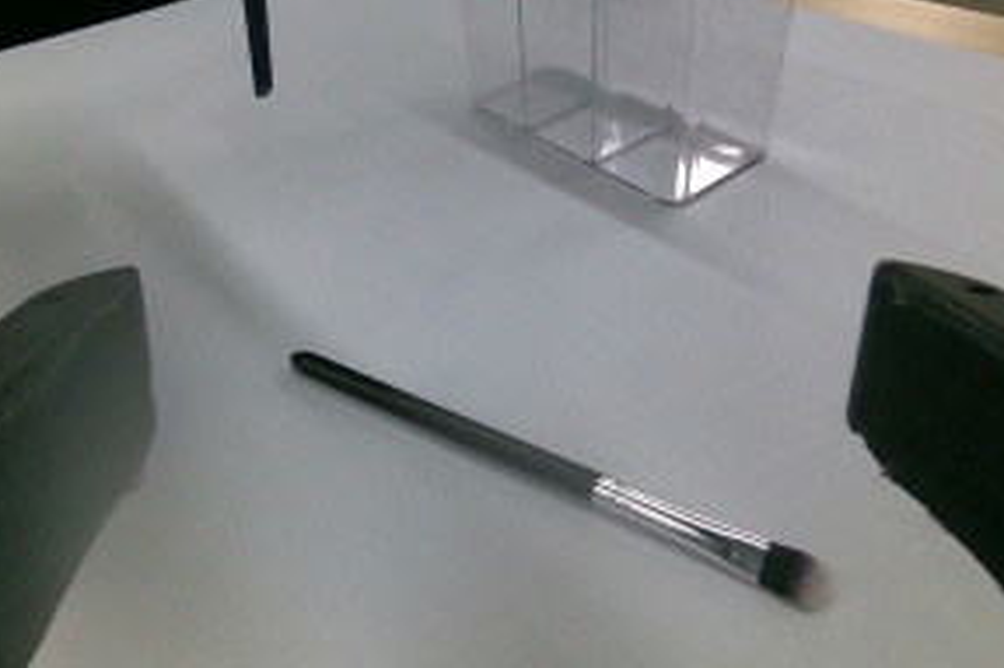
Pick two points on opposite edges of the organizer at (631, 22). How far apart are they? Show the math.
Actual span ≈ 13.2 cm
Edge pixels: (462, 11), (785, 52)
Span in the image = √((785 − 462)² + (52 − 11)²) = 326 px
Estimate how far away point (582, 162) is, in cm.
31.4
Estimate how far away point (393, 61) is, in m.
0.42
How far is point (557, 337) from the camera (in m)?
0.24
